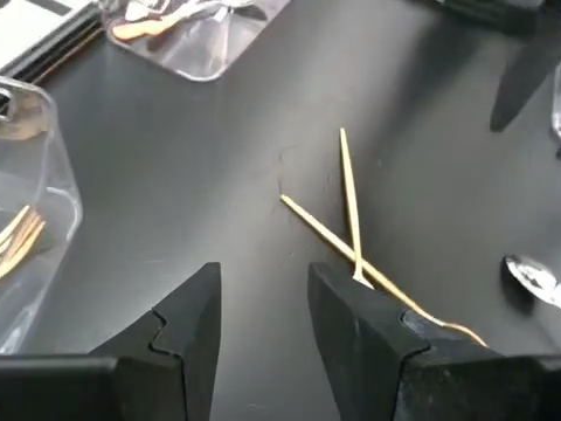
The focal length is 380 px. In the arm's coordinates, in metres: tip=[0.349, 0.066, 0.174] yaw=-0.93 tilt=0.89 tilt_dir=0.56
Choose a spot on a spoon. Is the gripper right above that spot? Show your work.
Spoon: at (530, 273)
Going straight down, the gripper lands at: (224, 373)
Offset right in the picture ≈ 0.254 m
Offset up in the picture ≈ 0.078 m
Picture right, in the arm's axes = (cos(yaw), sin(yaw)) = (cos(-0.93), sin(-0.93)) = (0.598, -0.802)
Picture up, in the arm's axes = (-sin(yaw), cos(yaw)) = (0.802, 0.598)
Move = offset right · picture right + offset up · picture up = 0.254 · (0.598, -0.802) + 0.078 · (0.802, 0.598) = (0.214, -0.157) m
Target = tip + move = (0.349, 0.066) + (0.214, -0.157) = (0.563, -0.091) m
Length of the move = √(0.214² + (-0.157)²) = 0.265 m
Lined up (within 0.02 m)? 0.265 ≥ 0.02, so no
